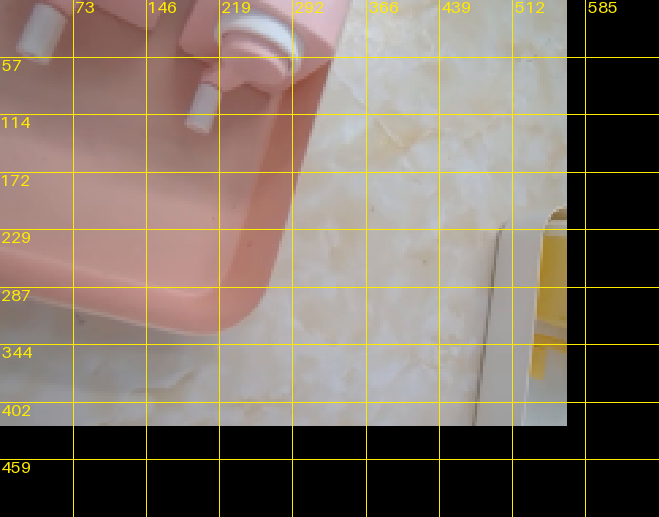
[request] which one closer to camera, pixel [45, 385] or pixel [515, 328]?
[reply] Pixel [45, 385].
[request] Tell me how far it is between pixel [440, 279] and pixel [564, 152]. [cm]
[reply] 15.7 centimetres.
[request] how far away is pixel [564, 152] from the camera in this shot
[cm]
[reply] 32.9 centimetres.
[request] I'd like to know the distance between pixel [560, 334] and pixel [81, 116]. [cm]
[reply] 28.0 centimetres.
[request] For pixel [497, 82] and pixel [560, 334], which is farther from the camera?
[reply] Pixel [497, 82].
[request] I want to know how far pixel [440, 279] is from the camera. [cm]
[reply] 28.2 centimetres.
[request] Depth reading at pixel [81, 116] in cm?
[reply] 20.7 centimetres.
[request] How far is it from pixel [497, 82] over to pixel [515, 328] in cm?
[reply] 16.1 centimetres.
